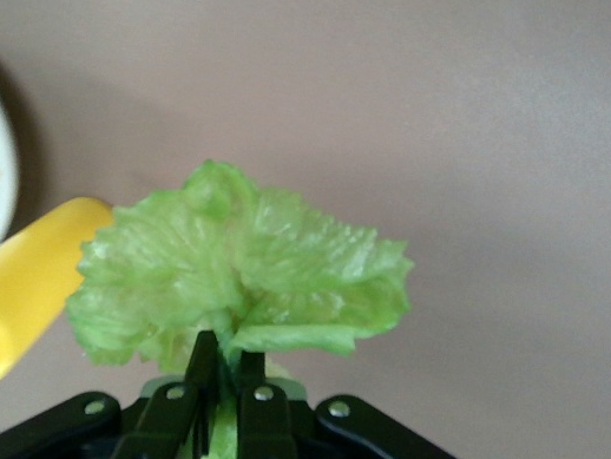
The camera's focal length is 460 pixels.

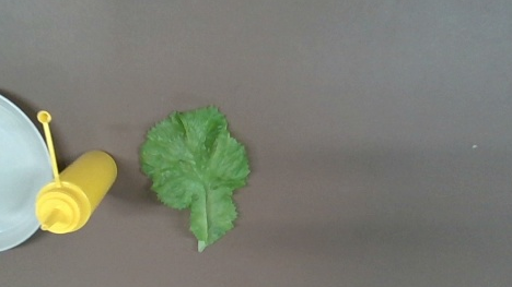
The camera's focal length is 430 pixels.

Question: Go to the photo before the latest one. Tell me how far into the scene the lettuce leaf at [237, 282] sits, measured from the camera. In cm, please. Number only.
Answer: 13.9

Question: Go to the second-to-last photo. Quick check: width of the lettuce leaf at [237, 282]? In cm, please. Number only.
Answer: 5.9

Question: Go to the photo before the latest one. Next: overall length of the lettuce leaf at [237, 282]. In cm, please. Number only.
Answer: 10.4

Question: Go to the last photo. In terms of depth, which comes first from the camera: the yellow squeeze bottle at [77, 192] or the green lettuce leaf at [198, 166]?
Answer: yellow squeeze bottle

